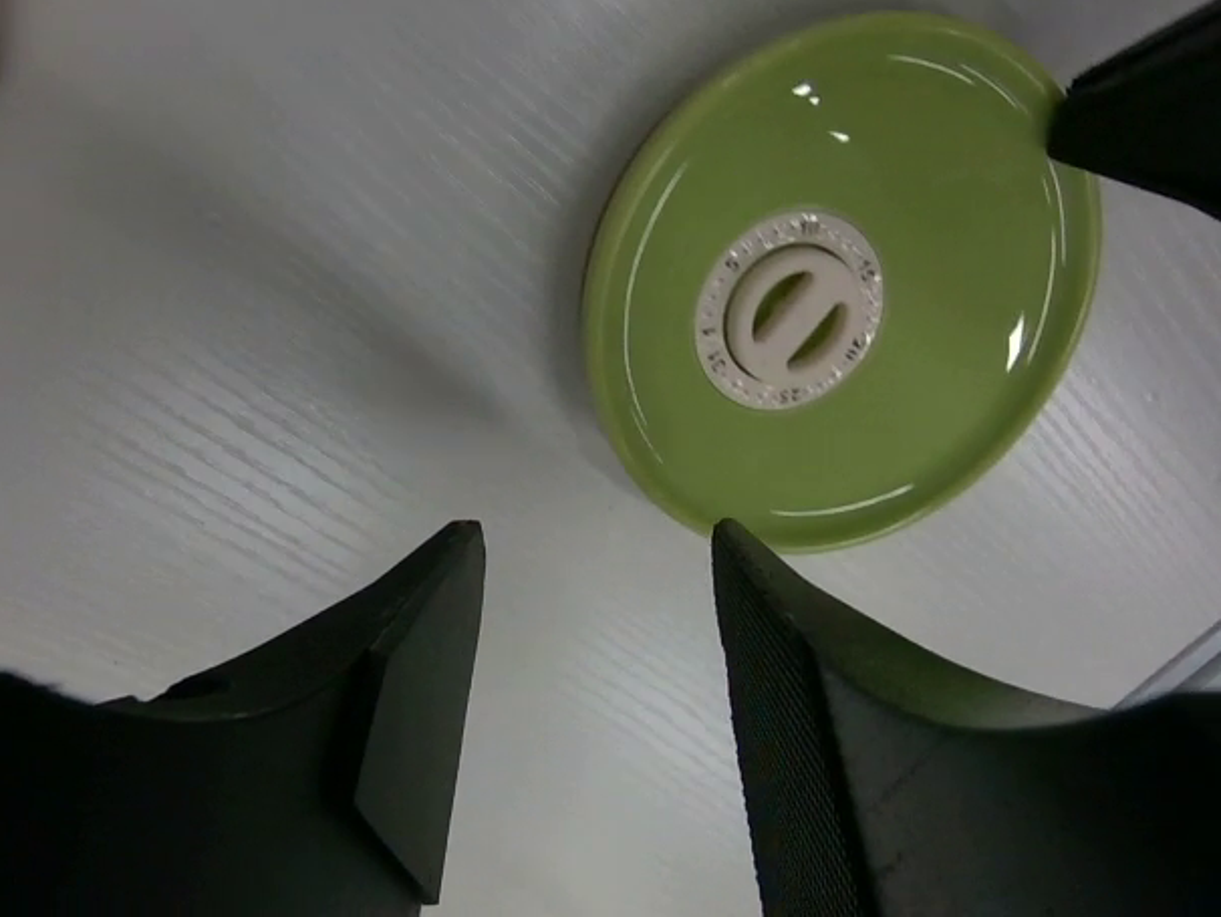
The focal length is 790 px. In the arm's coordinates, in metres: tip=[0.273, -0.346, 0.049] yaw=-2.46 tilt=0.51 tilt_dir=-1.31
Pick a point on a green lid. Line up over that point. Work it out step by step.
Green lid: pixel (847, 252)
Spot straight below the gripper: (563, 467)
Error right in the picture ≈ 0.060 m
Error up in the picture ≈ 0.047 m
Picture right, in the arm's axes = (cos(yaw), sin(yaw)) = (cos(-2.46), sin(-2.46)) = (-0.777, -0.630)
Picture up, in the arm's axes = (-sin(yaw), cos(yaw)) = (0.630, -0.777)
Move = error right * picture right + error up * picture up = 0.060 * (-0.777, -0.630) + 0.047 * (0.630, -0.777) = (-0.017, -0.074) m
New position = tip + move = (0.273, -0.346) + (-0.017, -0.074) = (0.256, -0.420) m
Length of the move = sqrt((-0.017)^2 + (-0.074)^2) = 0.076 m
Lined up to begin with (within 0.02 m)? 0.076 >= 0.02, so no
